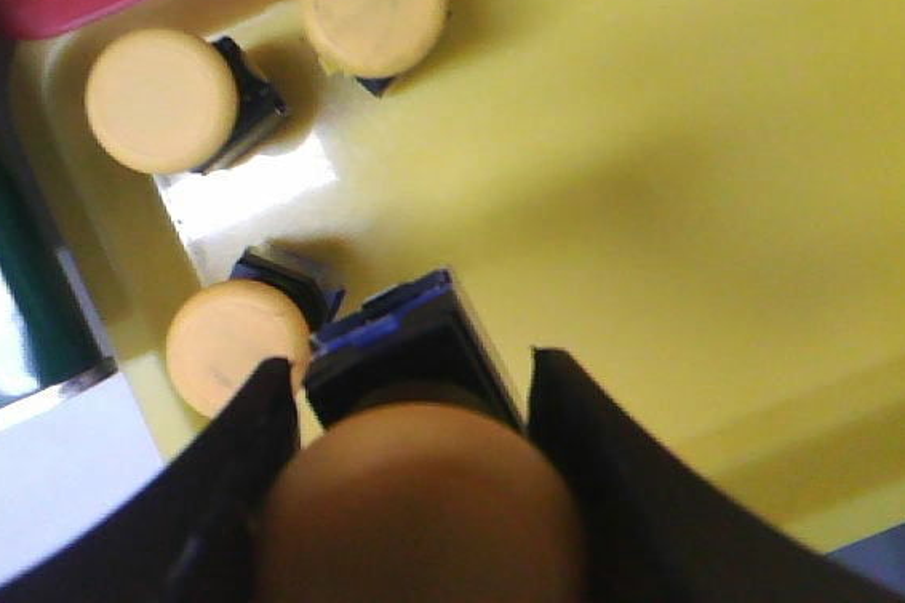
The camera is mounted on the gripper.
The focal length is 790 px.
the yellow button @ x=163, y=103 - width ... 39 millimetres
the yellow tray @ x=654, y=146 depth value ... 281 millimetres
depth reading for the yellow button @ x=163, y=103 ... 205 millimetres
